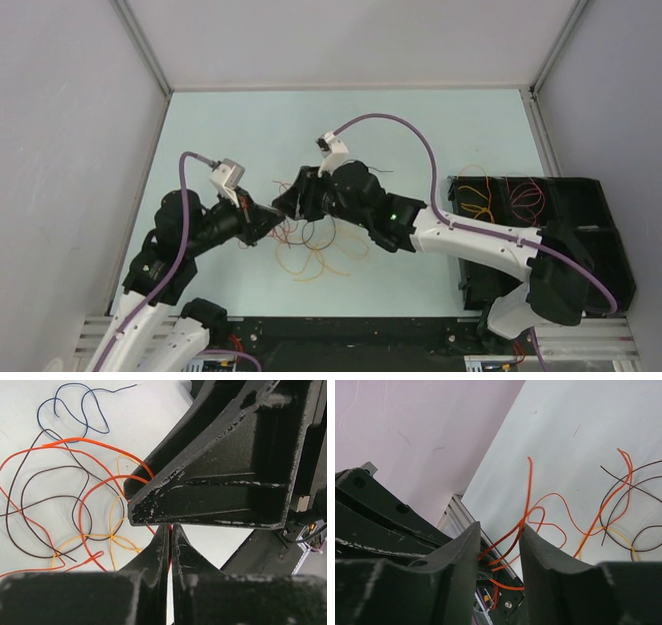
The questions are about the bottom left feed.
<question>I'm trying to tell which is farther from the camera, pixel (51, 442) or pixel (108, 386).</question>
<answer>It would be pixel (108, 386).</answer>
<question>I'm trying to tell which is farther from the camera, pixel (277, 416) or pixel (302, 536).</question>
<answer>It would be pixel (302, 536).</answer>
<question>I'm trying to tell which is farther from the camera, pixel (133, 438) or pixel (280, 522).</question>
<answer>It would be pixel (133, 438).</answer>
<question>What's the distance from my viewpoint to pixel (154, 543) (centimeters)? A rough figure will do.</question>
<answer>The camera is 11 cm from pixel (154, 543).</answer>
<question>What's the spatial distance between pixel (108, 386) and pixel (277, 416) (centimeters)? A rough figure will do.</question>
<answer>Around 44 cm, point to point.</answer>
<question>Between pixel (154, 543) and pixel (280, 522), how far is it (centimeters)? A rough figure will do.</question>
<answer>Roughly 7 cm in a straight line.</answer>
